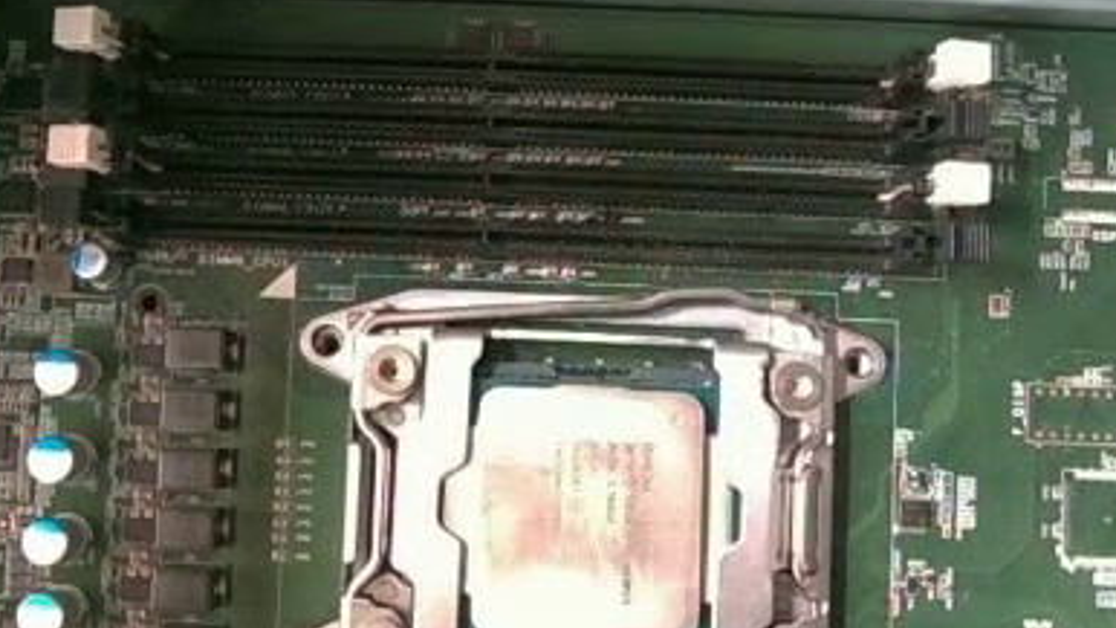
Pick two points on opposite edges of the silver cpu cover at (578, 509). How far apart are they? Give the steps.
Actual span ~ 8.3 cm
Edges: (349, 503), (832, 517)
Apparent span = sqrt((832 - 349)**2 + (517 - 503)**2) = 483 px
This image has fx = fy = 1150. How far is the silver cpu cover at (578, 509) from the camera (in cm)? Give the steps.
Distance = focal length * actual span / apparent span = 1150 * 8.3 / 483 = 19.8 cm
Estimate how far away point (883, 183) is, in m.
0.201
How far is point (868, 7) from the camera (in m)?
0.206
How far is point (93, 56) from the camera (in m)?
0.192
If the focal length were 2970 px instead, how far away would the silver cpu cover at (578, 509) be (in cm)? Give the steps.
Distance = focal length * actual span / apparent span = 2970 * 8.3 / 483 = 51.0 cm
